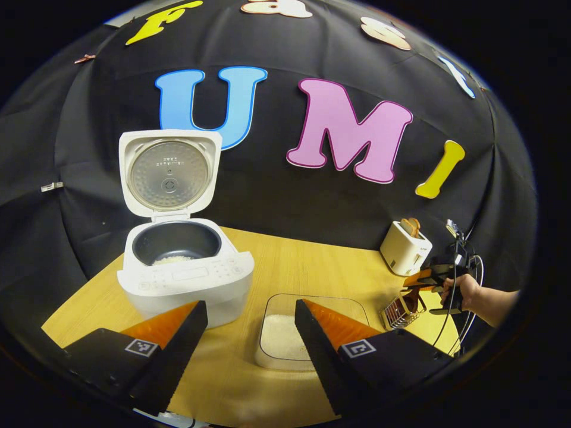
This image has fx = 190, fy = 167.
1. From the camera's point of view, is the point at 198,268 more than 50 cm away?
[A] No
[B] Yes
[A]
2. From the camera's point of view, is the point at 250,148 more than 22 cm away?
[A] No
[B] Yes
[B]
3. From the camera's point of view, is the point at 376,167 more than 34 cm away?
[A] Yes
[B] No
[A]
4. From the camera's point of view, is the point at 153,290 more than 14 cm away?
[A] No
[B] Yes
[B]
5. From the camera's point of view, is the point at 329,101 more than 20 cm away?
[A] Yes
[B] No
[A]
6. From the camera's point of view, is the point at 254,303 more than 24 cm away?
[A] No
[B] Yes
[B]
